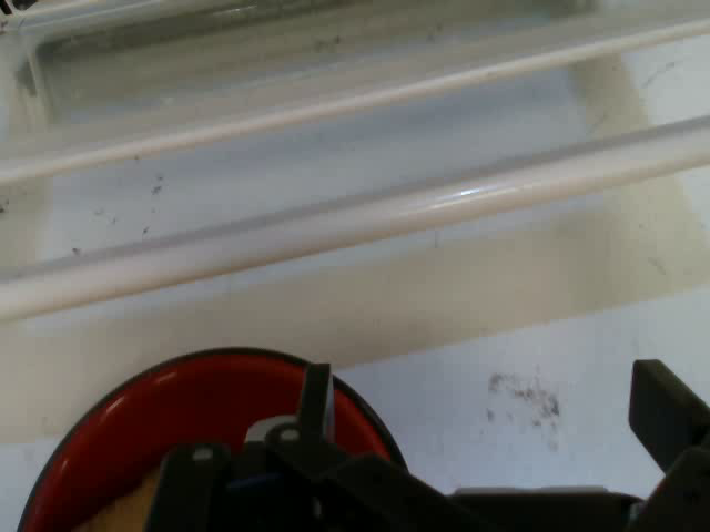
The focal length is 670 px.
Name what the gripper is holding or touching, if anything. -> Possibly the red bowl's rim
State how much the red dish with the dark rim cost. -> Can't tell from the photo
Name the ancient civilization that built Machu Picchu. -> The Inca
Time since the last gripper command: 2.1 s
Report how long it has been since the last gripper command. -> It has been 2.1 seconds since the last gripper command.
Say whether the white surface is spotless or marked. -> The white surface is marked with dark specks and smudges.
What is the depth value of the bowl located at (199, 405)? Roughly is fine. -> Approximately 0.31 m.
